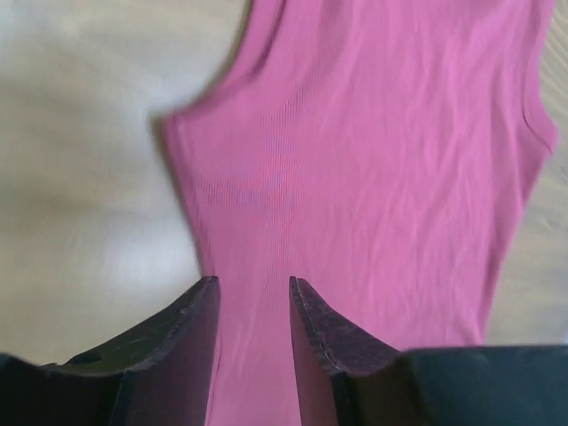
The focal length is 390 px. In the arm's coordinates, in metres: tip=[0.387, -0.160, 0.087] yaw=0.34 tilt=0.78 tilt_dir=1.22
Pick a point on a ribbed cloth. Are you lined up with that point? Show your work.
Ribbed cloth: pixel (370, 145)
Spot straight below the gripper: (185, 237)
Offset right in the image ~ 0.132 m
Offset up in the image ~ 0.043 m
Image right, in the arm's axes = (cos(yaw), sin(yaw)) = (cos(0.34), sin(0.34)) = (0.943, 0.333)
Image up, in the arm's axes = (-sin(yaw), cos(yaw)) = (-0.333, 0.943)
Move = offset right * image right + offset up * image up = 0.132 * (0.943, 0.333) + 0.043 * (-0.333, 0.943) = (0.110, 0.085) m
New position = tip + move = (0.387, -0.160) + (0.110, 0.085) = (0.497, -0.075) m
Distance to move = sqrt(0.110**2 + 0.085**2) = 0.139 m
Lined up (within 0.02 m)? 0.139 >= 0.02, so no
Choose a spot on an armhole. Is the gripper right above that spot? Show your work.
Armhole: pixel (538, 122)
Spot straight below the gripper: (185, 237)
Offset right in the image ~ 0.355 m
Offset up in the image ~ 0.055 m
Image right, in the arm's axes = (cos(yaw), sin(yaw)) = (cos(0.34), sin(0.34)) = (0.943, 0.333)
Image up, in the arm's axes = (-sin(yaw), cos(yaw)) = (-0.333, 0.943)
Move = offset right * image right + offset up * image up = 0.355 * (0.943, 0.333) + 0.055 * (-0.333, 0.943) = (0.316, 0.170) m
New position = tip + move = (0.387, -0.160) + (0.316, 0.170) = (0.703, 0.010) m
Distance to move = sqrt(0.316**2 + 0.170**2) = 0.359 m
Lined up (within 0.02 m)? 0.359 >= 0.02, so no
